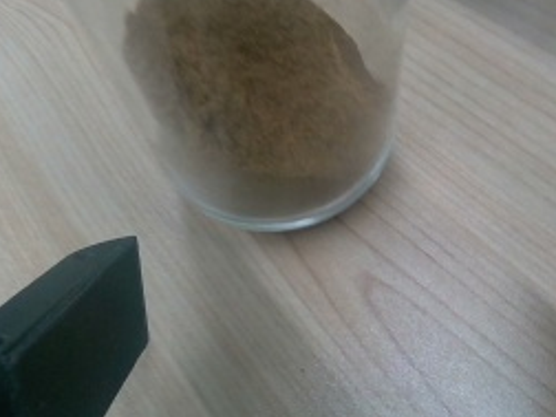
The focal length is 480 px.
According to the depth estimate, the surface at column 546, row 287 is 5 inches from the camera.
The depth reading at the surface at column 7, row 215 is 6 inches.
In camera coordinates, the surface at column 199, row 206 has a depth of 6 inches.
